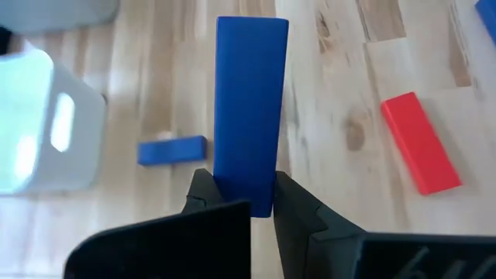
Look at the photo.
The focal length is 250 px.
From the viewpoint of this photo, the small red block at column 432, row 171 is 212 mm away.
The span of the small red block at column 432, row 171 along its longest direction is 88 mm.
